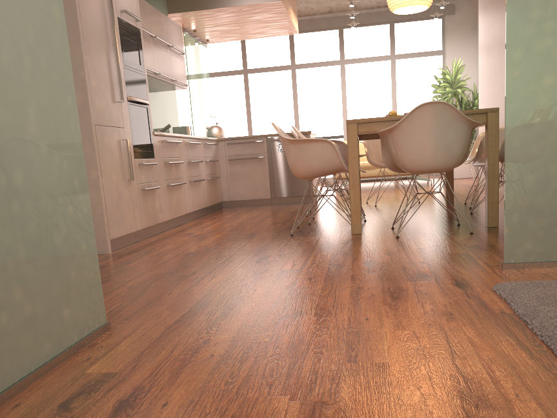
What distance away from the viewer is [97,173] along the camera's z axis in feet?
13.2

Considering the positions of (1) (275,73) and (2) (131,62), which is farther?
(1) (275,73)

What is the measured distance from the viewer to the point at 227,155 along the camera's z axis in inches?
293

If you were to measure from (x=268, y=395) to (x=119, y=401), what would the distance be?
382mm

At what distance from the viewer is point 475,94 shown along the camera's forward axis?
10189 mm

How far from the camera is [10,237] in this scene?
1.56 m

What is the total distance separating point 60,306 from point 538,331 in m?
1.47

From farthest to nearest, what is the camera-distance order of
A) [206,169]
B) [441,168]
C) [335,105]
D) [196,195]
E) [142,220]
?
[335,105]
[206,169]
[196,195]
[142,220]
[441,168]

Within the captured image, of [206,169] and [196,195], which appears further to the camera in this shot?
[206,169]

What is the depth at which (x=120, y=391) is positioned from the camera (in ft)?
4.80

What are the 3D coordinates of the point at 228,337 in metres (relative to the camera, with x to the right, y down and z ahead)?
(-0.17, 0.43, 1.88)

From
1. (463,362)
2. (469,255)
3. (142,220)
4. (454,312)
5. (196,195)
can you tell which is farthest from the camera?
(196,195)

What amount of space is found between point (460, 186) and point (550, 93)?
604cm

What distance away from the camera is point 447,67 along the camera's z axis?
1133 centimetres

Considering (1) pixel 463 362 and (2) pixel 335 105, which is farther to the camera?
(2) pixel 335 105

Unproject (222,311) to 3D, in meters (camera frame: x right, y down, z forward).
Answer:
(-0.22, 0.41, 2.22)

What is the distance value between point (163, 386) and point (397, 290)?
3.95 ft

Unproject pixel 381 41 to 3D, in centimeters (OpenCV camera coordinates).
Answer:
(209, -336, 1200)

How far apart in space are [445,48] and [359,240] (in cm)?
912

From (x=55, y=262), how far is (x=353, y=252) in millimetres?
1976

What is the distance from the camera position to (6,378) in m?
1.48

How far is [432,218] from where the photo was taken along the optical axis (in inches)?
189

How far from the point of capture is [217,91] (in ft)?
41.2
